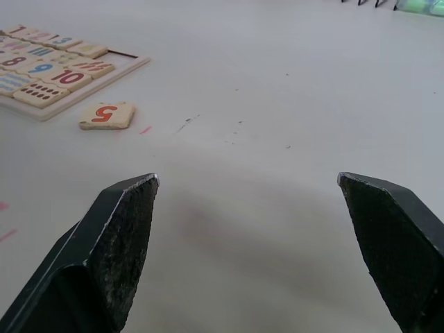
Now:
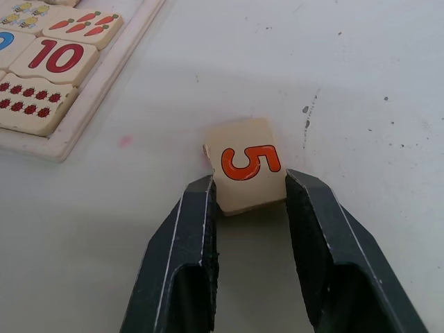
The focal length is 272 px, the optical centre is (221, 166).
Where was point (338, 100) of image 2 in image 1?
[210, 117]
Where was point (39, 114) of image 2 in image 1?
[43, 98]
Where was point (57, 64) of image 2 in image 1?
[66, 80]
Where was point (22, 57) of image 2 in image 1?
[50, 75]
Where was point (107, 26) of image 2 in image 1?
[102, 68]
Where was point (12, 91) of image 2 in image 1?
[36, 87]
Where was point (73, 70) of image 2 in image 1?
[72, 84]
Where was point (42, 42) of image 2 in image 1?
[65, 70]
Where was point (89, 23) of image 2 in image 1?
[94, 65]
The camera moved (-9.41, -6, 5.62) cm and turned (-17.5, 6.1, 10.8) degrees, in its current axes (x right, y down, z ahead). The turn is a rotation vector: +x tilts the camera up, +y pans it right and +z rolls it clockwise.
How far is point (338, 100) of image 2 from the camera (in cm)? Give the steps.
Same point in image 1: (210, 117)
Lens distortion: small
Without the rotation = (210, 117) rotated by (17.5, -6.1, -10.8) degrees = (159, 29)
Parallax in x = 159 − 338 = -179 px
Pixels from centre = 159 − 221 = -62 px
Depth = (focal length × move right − pixels from centre × move ahead) ÷ parallax = (272 × (-9.41) − (-62) × 5.62) ÷ (-179) = (-2559.52 − (-348.44)) ÷ (-179) = -2211.08 ÷ (-179) = 12.4 cm
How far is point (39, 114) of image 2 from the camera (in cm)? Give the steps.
Same point in image 1: (43, 98)
Lens distortion: small
Without the rotation = (43, 98) rotated by (17.5, -6.1, -10.8) degrees = (-48, 36)
Parallax in x = -48 − 39 = -87 px
Pixels from centre = -48 − 221 = -269 px
Depth = (focal length × move right − pixels from centre × move ahead) ÷ parallax = (272 × (-9.41) − (-269) × 5.62) ÷ (-87) = (-2559.52 − (-1511.78)) ÷ (-87) = -1047.74 ÷ (-87) = 12.0 cm
